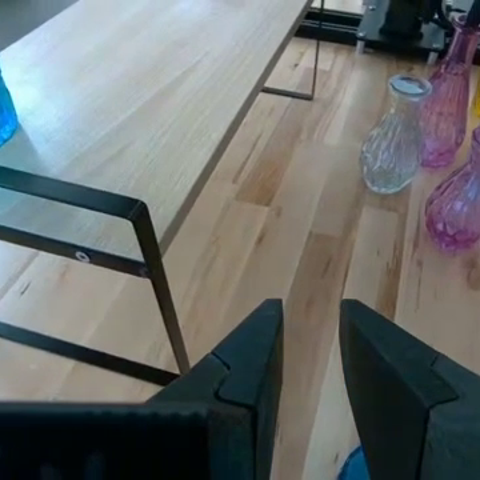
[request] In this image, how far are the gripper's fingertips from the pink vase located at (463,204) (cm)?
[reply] About 29.6cm
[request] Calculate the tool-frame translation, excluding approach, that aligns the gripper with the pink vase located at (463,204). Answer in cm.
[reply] Right by 14.5cm and down by 3.7cm
